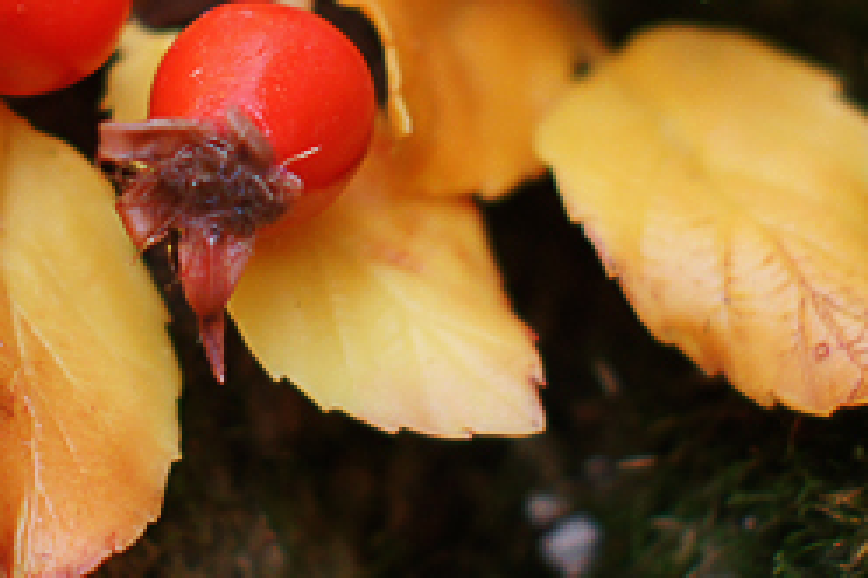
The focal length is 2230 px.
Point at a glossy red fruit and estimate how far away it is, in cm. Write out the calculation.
Location: (239, 145)
Endpoints: (183, 296), (313, 12)
Size in pixels = sqrt((313 - 183)^2 + (296 - 12)^2) = 312 px
True size: about 1.6 cm
Depth = focal length * true size / size in pixels = 2230 * 1.6 / 312 = 11.4 cm
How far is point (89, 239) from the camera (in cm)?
12.6
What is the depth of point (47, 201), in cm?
12.6
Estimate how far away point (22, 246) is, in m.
0.124
